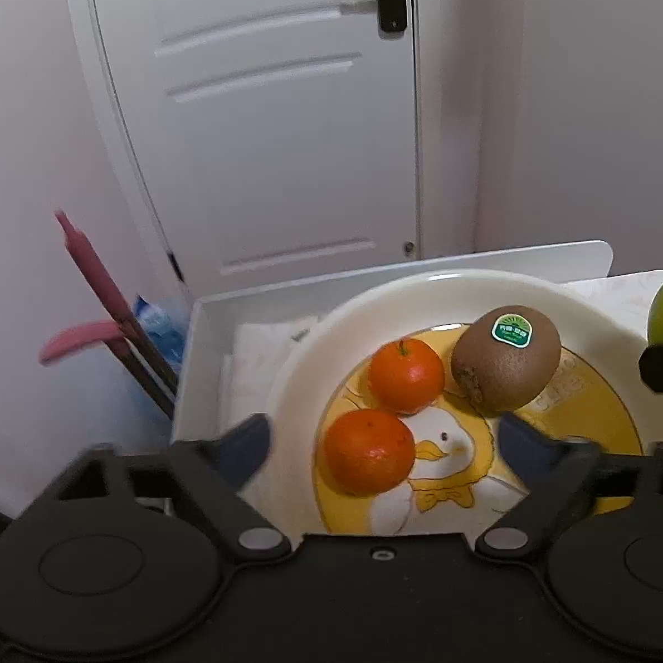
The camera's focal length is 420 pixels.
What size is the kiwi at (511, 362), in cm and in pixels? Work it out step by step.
Actual span ~ 4.7 cm
Edge pixels: (478, 318), (536, 396)
Apparent span = sqrt((536 - 478)**2 + (396 - 318)**2) = 97 px
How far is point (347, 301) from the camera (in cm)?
22.0
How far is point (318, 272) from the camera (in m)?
1.32
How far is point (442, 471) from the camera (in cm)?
18.1
